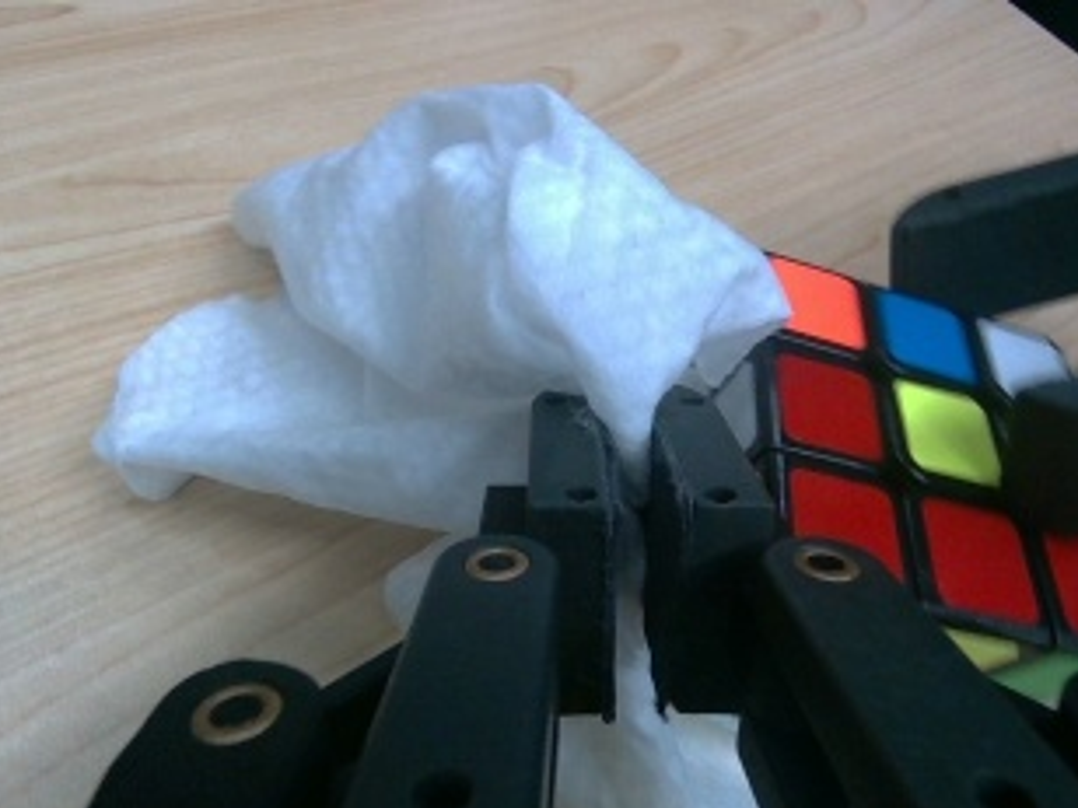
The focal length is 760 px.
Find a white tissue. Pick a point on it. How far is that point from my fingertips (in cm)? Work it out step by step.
Where the fingertips would meet: at (610, 471), depth ≈ 11.4 cm
White tissue: at (505, 271), depth ≈ 8.8 cm
Forward = object depth - fingertip depth = 8.8 - 11.4 = -2.6 cm
Right of the fingertips ≈ -1.4 cm
Down from the fingertips ≈ -2.5 cm
Distance = √(forward² + right² + down²) = √((-2.6)² + (-1.4)² + (-2.5)²) = 3.9 cm
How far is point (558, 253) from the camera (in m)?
0.087
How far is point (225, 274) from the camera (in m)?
0.157
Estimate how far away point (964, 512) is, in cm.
9.8
